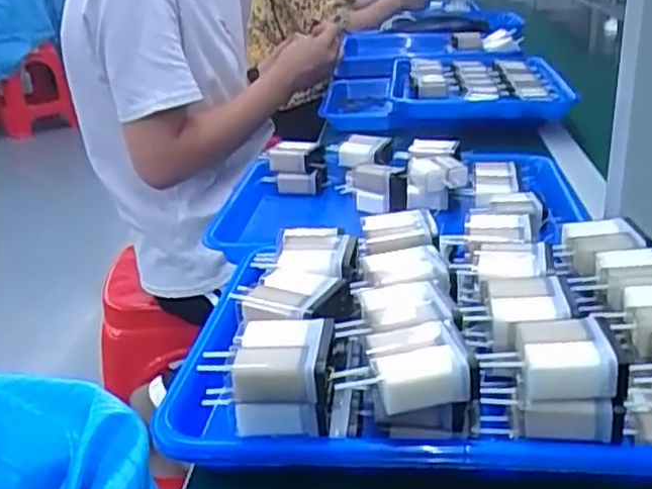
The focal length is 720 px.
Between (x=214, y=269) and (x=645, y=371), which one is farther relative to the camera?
(x=214, y=269)

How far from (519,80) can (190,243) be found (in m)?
0.534

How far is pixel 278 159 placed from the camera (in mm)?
795

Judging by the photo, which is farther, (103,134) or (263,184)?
(103,134)

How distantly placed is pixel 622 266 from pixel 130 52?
0.708 meters

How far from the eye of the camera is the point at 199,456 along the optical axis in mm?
372

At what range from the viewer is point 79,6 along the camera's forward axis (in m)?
0.984

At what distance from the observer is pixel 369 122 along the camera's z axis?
3.285 ft

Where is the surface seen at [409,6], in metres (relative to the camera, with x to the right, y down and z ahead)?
(0.189, -0.535, 1.617)

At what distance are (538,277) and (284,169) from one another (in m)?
0.420

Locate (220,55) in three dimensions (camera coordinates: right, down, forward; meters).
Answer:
(-0.162, -0.293, 1.129)

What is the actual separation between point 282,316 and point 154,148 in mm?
654

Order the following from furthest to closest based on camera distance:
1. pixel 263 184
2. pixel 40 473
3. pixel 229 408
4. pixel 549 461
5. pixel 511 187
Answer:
1. pixel 263 184
2. pixel 511 187
3. pixel 229 408
4. pixel 549 461
5. pixel 40 473

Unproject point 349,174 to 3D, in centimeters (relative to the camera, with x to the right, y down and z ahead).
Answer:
(2.5, -7.4, 76.3)

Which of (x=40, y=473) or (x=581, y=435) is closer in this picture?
(x=40, y=473)

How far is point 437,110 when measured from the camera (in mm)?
943

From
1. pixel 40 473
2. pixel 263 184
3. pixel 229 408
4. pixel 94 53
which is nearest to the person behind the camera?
pixel 40 473

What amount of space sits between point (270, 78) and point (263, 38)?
988mm

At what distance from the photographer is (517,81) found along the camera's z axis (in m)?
1.025

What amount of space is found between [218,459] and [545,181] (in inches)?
21.44

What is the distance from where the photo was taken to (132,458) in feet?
0.880

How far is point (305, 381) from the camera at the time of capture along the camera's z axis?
35.1 cm

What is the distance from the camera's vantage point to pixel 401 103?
0.949 m
